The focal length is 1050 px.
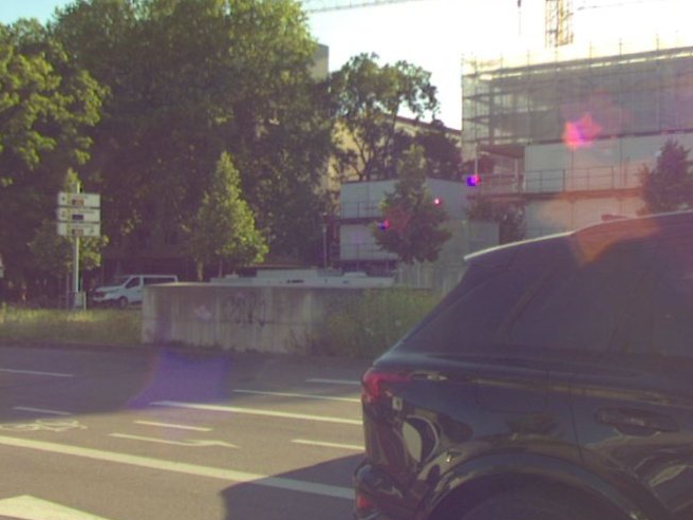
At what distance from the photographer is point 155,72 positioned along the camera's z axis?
79.0 metres

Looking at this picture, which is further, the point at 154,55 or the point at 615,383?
the point at 154,55

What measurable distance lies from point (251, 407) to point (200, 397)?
4.20ft

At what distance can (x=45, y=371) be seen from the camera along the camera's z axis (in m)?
15.9

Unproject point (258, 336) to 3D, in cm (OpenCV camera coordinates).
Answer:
(-146, 121, 1704)

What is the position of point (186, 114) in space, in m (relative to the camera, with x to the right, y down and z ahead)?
(-11.36, -9.86, 73.05)

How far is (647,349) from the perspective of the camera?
3268mm

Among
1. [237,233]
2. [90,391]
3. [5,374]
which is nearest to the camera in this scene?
[90,391]

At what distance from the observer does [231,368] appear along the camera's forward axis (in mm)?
16027

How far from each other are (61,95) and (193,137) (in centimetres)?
987

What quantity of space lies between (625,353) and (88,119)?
6365 centimetres

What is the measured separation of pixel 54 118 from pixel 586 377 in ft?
216

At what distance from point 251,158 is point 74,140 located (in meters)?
17.1

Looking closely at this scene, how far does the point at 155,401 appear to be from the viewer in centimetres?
1219

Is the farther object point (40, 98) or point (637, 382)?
point (40, 98)

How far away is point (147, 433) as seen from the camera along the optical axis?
378 inches

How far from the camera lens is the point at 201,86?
7781 cm

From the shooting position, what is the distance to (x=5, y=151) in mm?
59955

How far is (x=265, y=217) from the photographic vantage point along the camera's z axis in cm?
7929

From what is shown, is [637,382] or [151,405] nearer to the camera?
[637,382]

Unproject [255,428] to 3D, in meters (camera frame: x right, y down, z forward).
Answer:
(-0.89, 1.54, 9.92)

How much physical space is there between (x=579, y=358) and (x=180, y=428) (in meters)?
6.97

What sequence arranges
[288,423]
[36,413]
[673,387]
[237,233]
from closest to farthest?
1. [673,387]
2. [288,423]
3. [36,413]
4. [237,233]
